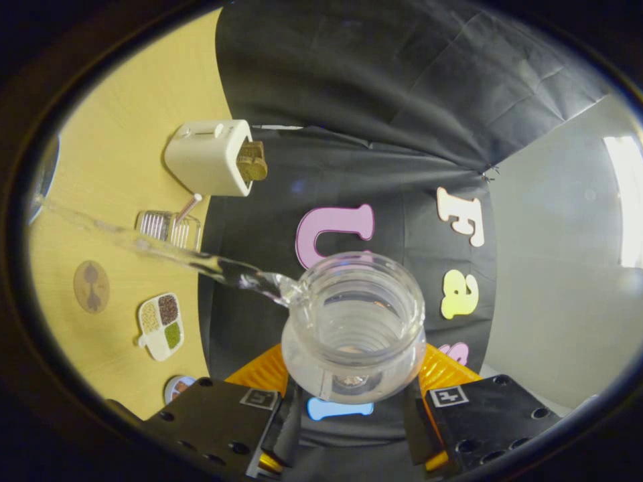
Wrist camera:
what depth is the spot at pixel (517,177) at
A rough figure will do. Tell me briefly.
Approximately 85 cm.
Compute the depth of the spot at pixel (244,256) in camera coordinates. A rough figure will do. Tell me briefly.
It's 76 cm away.
Would you say the spot at pixel (335,390) lies more than 5 cm from where the camera is?
Yes.
What distance is the spot at pixel (476,278) from the camera at? A rough figure will do. Tell me briefly.
About 84 cm.
What is the depth value of the spot at pixel (517,134)? A rough figure will do. Tell me briefly.
The depth is 64 cm.
distance camera the spot at pixel (264,145)
A rough figure will do. Tell me briefly.
I'd say 93 cm.
What depth does the camera see the spot at pixel (463,162) at? A rough figure will do. Tell me briefly.
It's about 100 cm away.
